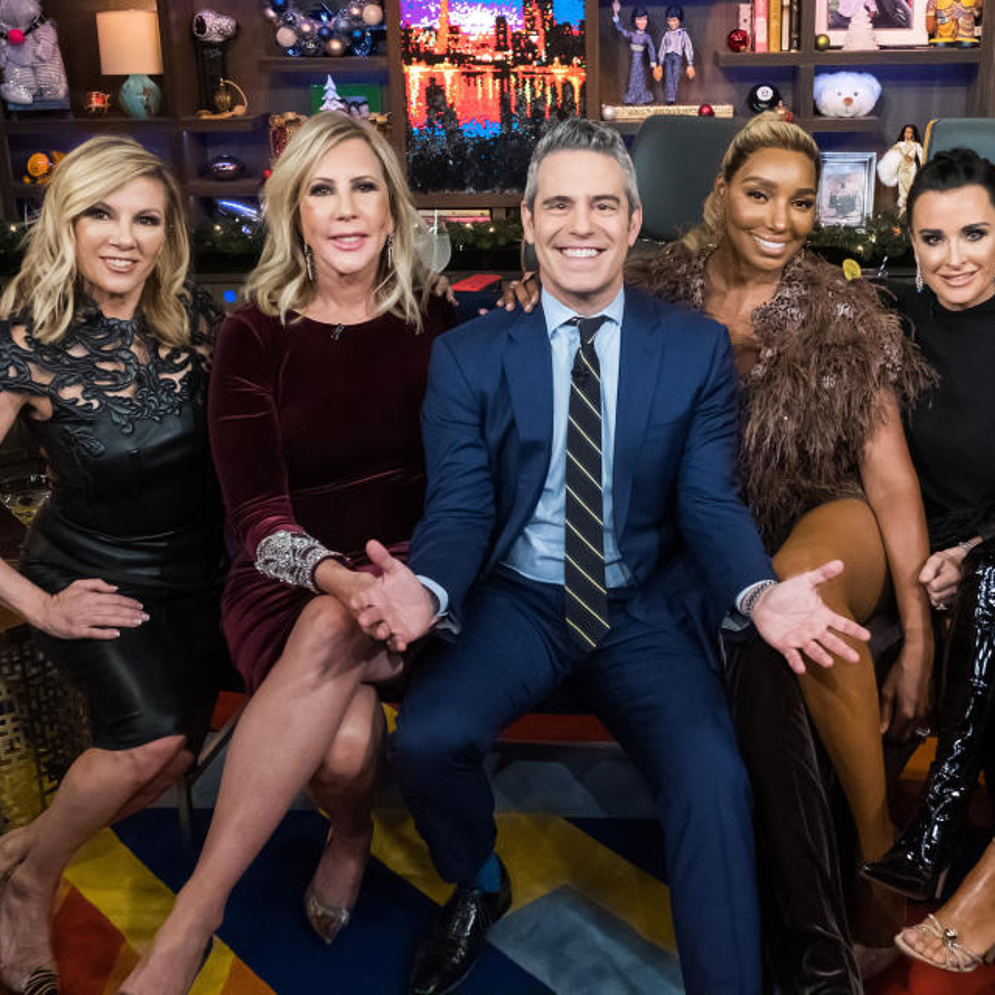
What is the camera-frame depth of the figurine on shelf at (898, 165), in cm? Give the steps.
Edge pixels: (912, 124), (900, 216)
Physical size parallel to the image plane ~ 40.1 cm
Size in pixels = sqrt((912 - 900)**2 + (216 - 124)**2) = 93 px
Focal length ~ 1260 px
Depth = focal length * physical size / size in pixels = 1260 * 40.1 / 93 = 543.3 cm
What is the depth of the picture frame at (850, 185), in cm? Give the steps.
Edge pixels: (847, 152), (847, 226)
Physical size parallel to the image plane ~ 32.7 cm
Size in pixels = 226 - 152 = 74 px
Depth = focal length * physical size / size in pixels = 1260 * 32.7 / 74 = 556.8 cm
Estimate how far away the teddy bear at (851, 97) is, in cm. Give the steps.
Edge pixels: (812, 94), (881, 94)
Physical size parallel to the image plane ~ 29.8 cm
Size in pixels = 881 - 812 = 69 px
Depth = focal length * physical size / size in pixels = 1260 * 29.8 / 69 = 544.2 cm
